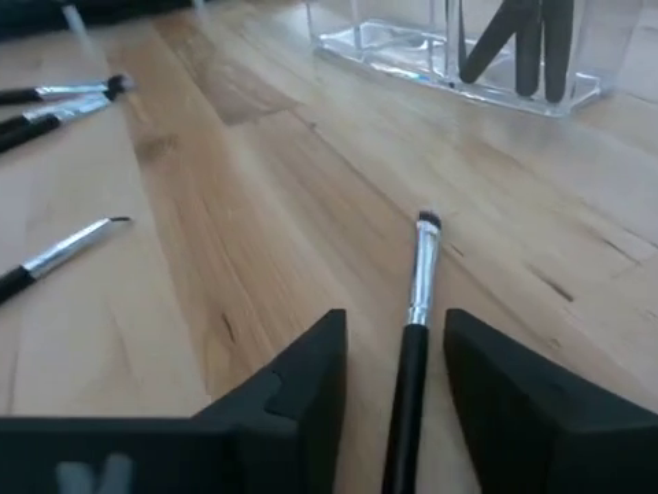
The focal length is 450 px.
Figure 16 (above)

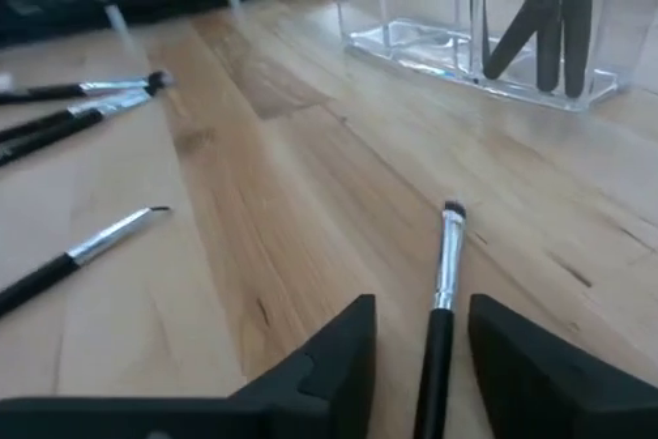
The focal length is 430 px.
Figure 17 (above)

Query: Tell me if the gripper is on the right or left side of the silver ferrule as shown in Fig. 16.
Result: Right.
